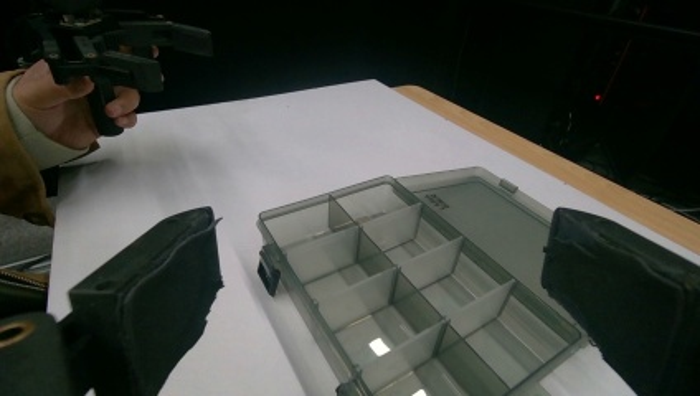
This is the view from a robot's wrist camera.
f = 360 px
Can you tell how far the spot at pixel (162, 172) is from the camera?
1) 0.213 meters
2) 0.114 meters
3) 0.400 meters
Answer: 3
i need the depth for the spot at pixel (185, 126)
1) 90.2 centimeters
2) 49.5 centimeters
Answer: 2
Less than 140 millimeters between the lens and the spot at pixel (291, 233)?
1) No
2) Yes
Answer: 1
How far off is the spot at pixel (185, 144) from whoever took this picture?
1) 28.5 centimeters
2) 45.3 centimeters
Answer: 2
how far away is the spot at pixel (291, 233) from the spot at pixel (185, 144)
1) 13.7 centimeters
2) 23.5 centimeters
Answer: 2
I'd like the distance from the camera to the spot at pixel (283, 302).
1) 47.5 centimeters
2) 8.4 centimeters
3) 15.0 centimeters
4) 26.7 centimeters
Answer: 4
